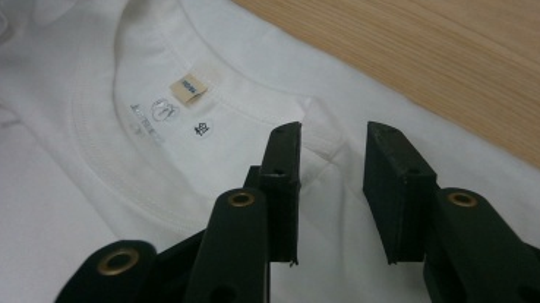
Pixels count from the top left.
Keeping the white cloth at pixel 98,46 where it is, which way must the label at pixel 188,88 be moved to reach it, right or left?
left

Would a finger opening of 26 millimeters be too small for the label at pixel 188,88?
no

